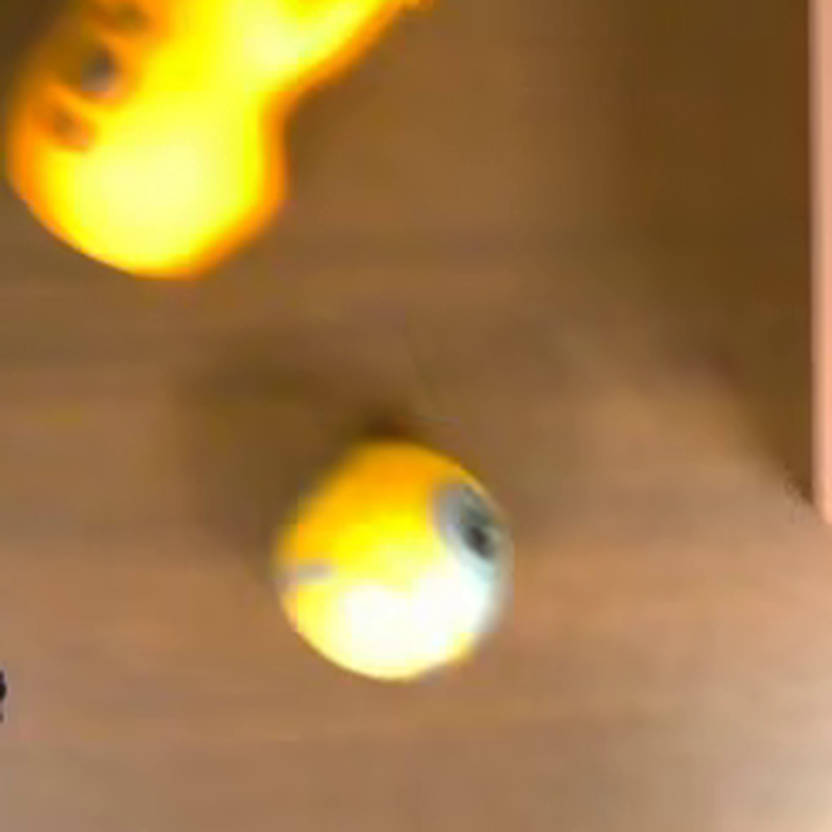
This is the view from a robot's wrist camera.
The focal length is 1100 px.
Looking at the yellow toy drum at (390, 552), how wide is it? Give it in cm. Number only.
5.4
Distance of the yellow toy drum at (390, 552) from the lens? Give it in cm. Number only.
26.2
